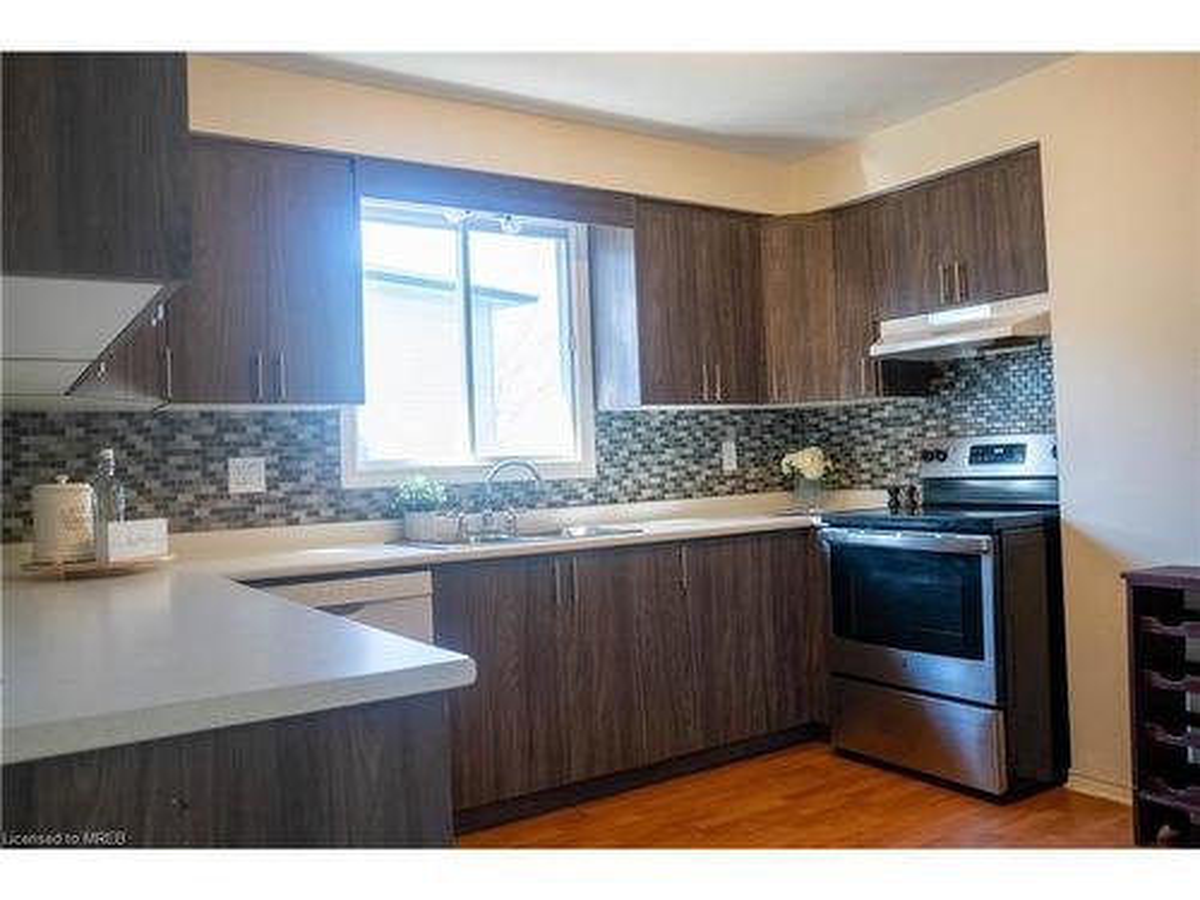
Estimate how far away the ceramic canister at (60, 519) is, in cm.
215.2
